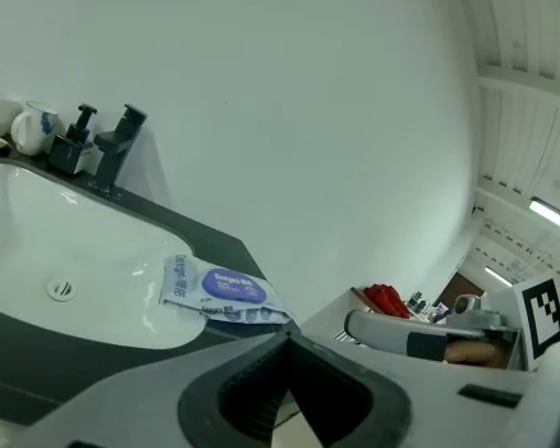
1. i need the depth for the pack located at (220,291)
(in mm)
263
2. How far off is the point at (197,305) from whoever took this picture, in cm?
22.7
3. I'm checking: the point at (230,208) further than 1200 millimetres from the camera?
no
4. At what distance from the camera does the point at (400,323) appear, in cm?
11.4
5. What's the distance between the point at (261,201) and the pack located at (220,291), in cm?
37.8
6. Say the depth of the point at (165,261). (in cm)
27.0
